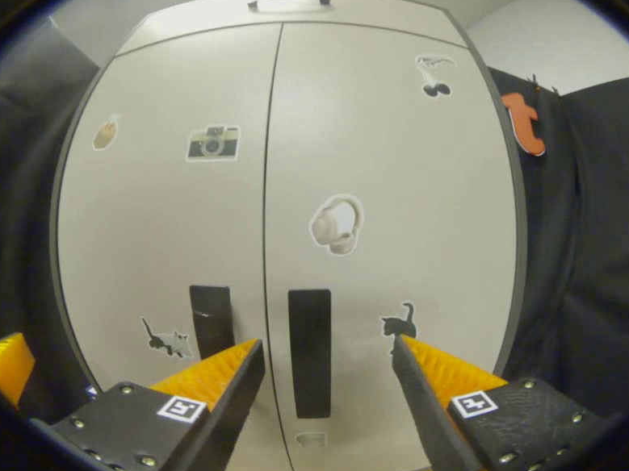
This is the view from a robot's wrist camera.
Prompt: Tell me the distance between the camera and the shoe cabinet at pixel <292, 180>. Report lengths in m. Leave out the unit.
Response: 0.190

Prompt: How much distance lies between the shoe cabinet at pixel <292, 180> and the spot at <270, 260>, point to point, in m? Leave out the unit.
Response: 0.067

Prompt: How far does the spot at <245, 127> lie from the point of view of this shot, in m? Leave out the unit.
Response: 0.189

